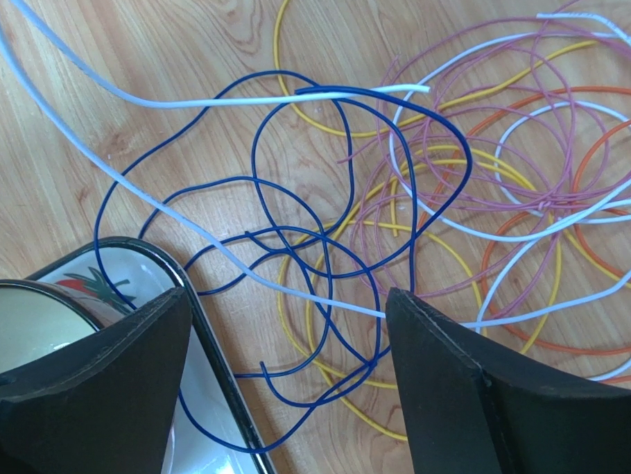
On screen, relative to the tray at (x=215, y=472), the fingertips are higher.
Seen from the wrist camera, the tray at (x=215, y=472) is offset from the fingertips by 3.6 centimetres left.
